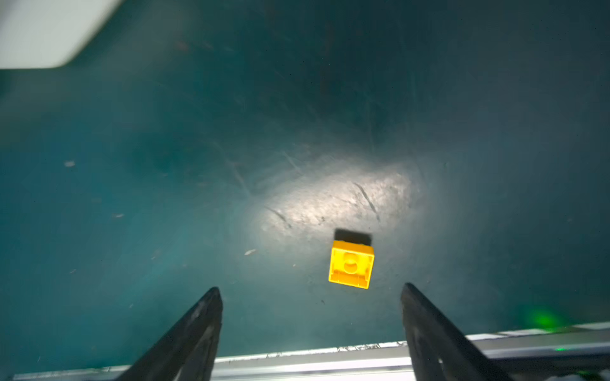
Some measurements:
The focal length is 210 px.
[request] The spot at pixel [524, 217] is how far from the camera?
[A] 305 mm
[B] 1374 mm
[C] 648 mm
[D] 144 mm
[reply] D
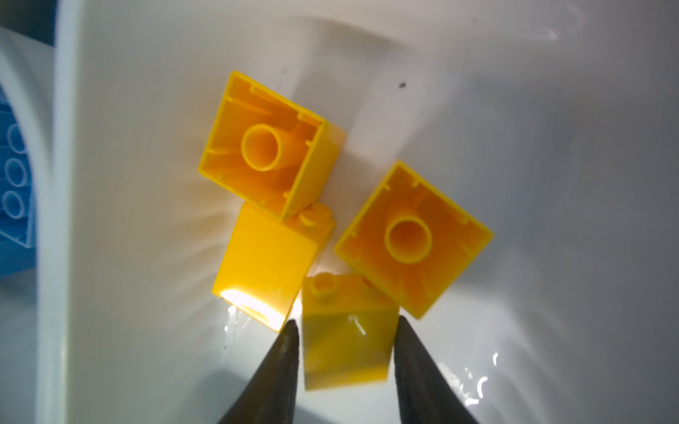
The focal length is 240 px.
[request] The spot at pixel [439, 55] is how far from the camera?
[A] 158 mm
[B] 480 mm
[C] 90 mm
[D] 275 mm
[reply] C
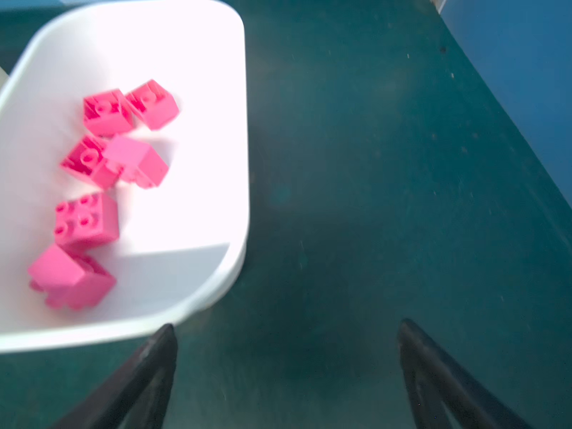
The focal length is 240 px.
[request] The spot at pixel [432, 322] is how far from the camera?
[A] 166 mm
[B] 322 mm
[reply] A
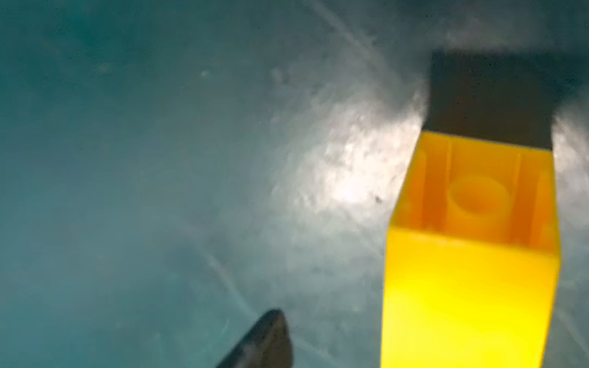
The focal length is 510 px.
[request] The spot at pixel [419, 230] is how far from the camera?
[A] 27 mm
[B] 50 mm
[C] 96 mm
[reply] C
